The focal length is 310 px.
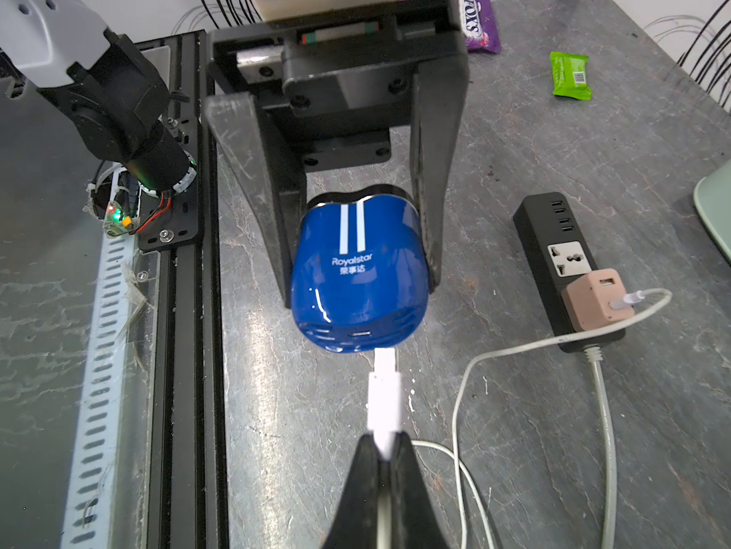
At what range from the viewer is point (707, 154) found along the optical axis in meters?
0.371

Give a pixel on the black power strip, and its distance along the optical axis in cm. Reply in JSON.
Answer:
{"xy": [557, 257], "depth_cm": 30.0}

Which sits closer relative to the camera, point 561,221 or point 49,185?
point 561,221

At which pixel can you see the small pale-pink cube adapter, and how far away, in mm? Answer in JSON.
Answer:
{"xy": [593, 296], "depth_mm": 239}

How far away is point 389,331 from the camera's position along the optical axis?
0.365 ft

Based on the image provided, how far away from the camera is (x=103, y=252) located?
38.0 cm

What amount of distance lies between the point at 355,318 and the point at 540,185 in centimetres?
37.0

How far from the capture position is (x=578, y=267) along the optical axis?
0.963 feet

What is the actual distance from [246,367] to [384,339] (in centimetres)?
24.6

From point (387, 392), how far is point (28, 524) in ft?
1.249

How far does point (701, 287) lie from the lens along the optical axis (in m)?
0.305

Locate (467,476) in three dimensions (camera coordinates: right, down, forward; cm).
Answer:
(8.8, 16.1, 25.8)

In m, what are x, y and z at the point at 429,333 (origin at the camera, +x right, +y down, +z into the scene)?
(0.066, 0.057, 0.312)

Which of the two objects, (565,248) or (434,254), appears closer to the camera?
(434,254)

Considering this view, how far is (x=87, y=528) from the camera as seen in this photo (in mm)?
269

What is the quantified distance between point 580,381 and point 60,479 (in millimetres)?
479

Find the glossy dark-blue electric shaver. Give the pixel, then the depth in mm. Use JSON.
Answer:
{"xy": [358, 266], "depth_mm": 110}

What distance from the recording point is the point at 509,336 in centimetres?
30.3

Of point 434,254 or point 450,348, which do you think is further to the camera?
point 450,348

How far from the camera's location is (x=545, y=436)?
26.5 cm
